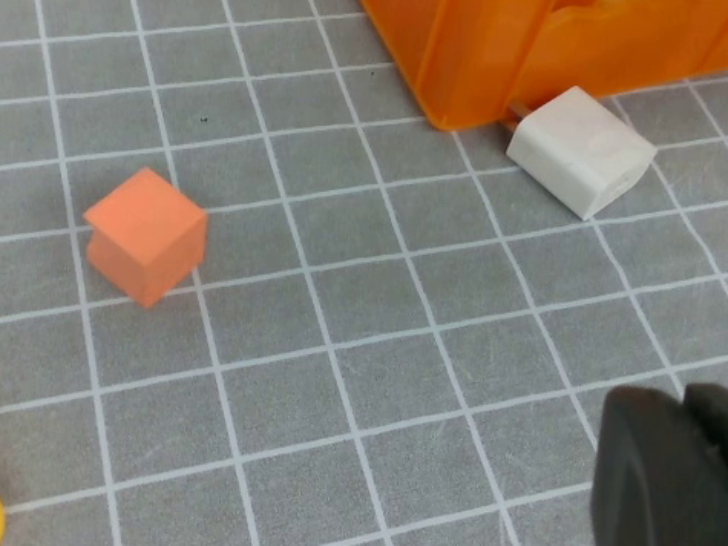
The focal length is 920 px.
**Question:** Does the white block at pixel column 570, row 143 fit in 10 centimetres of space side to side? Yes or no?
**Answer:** Yes.

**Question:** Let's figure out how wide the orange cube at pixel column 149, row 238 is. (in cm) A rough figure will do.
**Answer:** Approx. 5 centimetres.

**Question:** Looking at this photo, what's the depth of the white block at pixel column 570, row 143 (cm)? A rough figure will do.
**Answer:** Approx. 45 centimetres.

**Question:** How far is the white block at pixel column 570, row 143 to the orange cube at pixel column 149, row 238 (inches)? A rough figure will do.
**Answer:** Approx. 8 inches.

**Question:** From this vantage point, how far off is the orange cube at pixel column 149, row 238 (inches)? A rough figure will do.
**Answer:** Approx. 15 inches.

